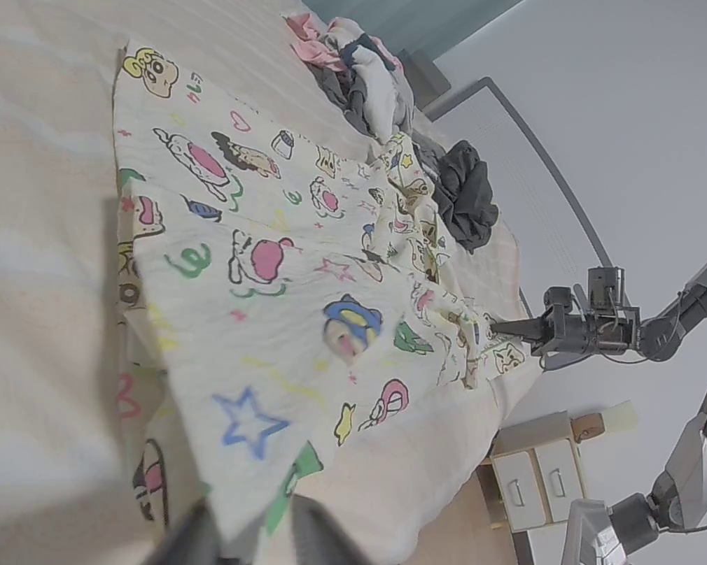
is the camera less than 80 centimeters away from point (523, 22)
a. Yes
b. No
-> b
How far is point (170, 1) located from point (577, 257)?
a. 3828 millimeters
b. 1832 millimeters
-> b
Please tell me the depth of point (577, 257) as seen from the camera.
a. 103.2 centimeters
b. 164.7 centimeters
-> b
